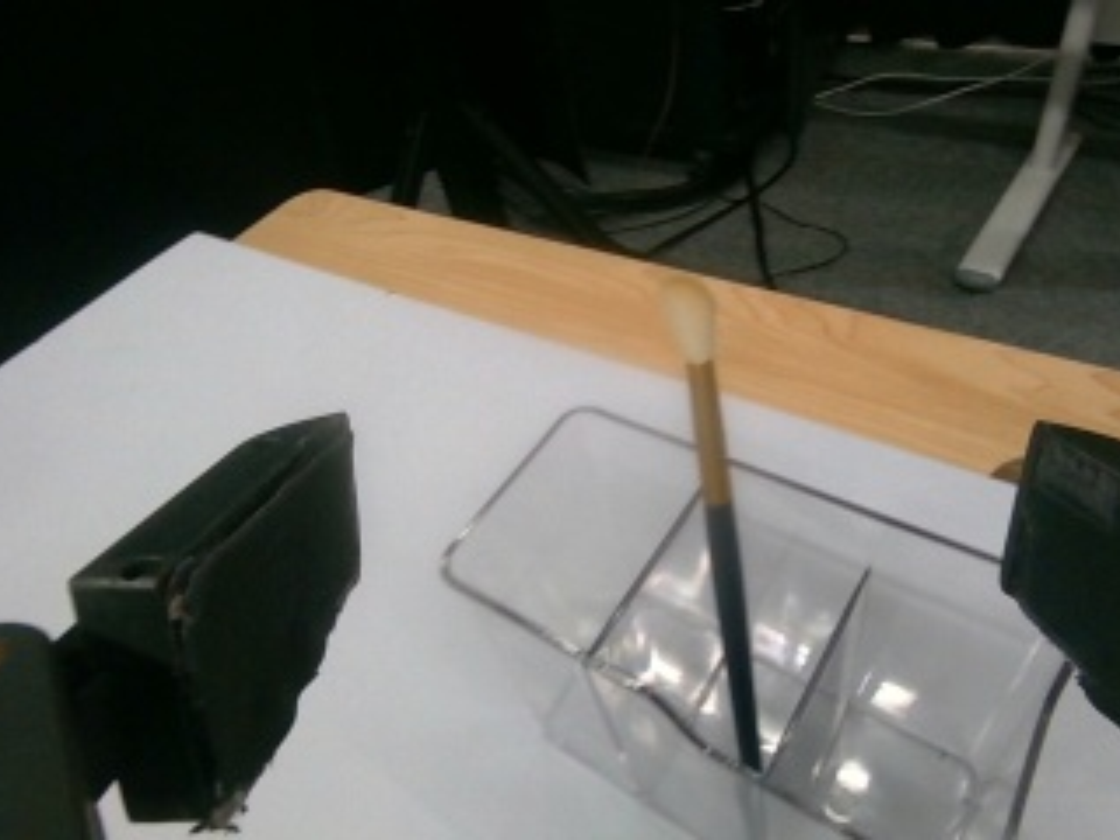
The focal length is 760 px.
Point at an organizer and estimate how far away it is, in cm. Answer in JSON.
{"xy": [911, 673], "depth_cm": 20.0}
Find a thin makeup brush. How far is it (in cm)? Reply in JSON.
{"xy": [684, 295], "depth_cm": 17.3}
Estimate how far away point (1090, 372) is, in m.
0.34
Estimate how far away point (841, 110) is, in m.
1.78
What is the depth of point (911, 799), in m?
0.22
